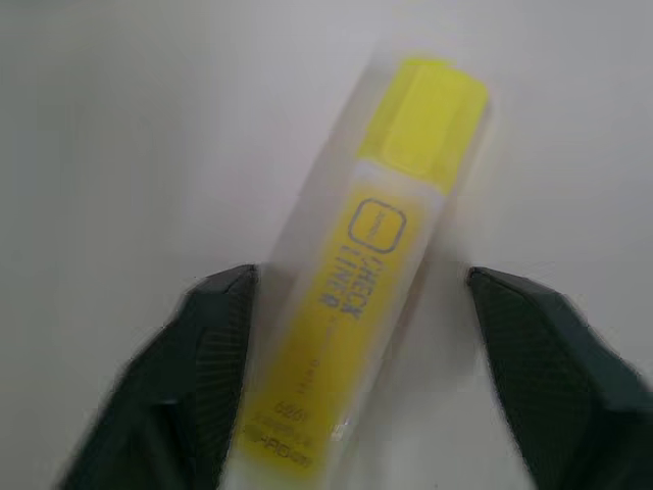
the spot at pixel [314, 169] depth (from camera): 0.113 meters
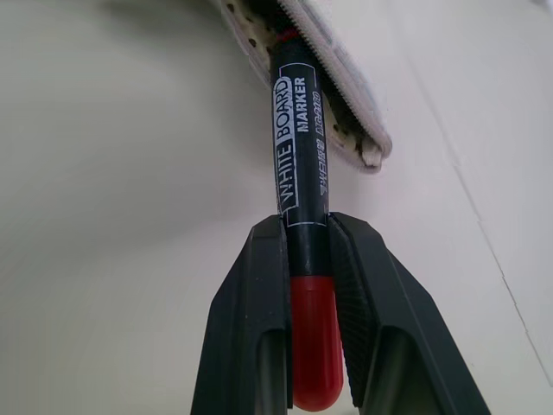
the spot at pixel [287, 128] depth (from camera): 0.106 meters
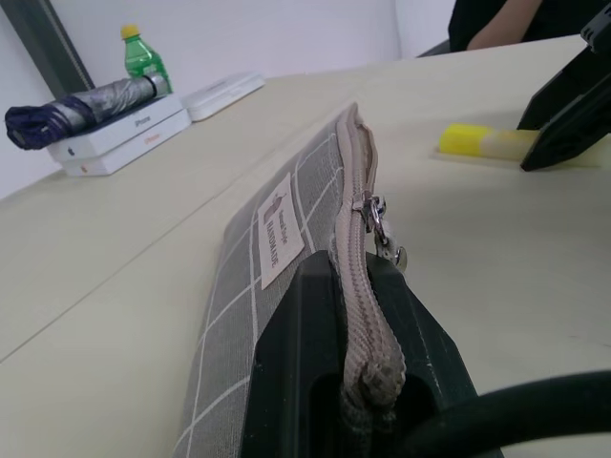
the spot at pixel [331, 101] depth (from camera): 0.512 meters
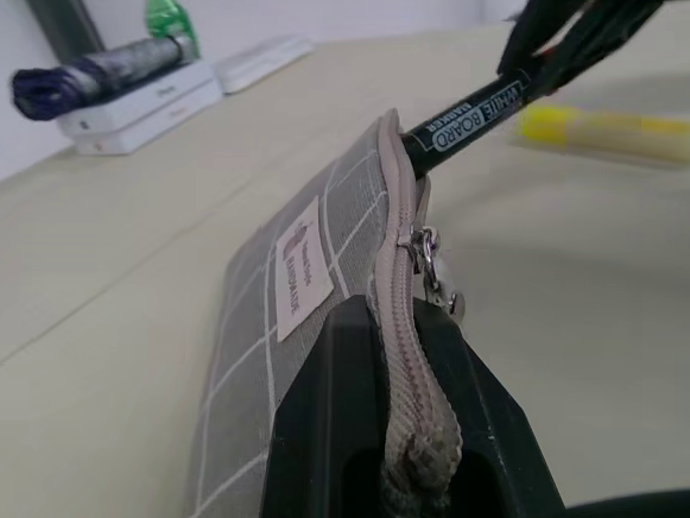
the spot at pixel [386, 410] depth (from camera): 0.063 meters
